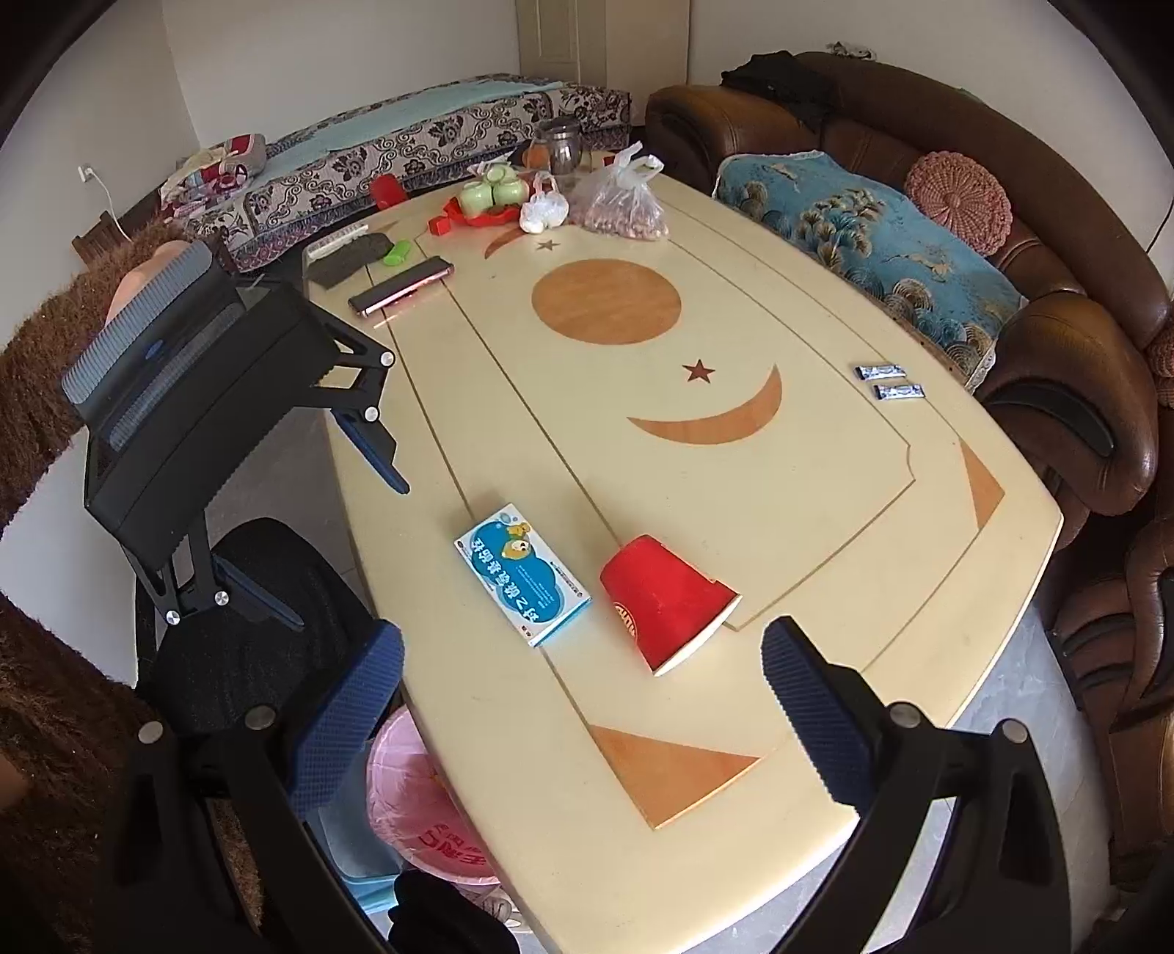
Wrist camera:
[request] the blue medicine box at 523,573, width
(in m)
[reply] 0.061 m.
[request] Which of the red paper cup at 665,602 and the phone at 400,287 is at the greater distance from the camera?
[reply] The phone.
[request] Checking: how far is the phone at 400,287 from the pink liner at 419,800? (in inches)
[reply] 29.8 in.
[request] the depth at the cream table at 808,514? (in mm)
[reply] 390 mm.
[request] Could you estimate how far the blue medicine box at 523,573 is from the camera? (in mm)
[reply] 351 mm.
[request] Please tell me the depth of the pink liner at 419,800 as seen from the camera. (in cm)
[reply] 51.1 cm.
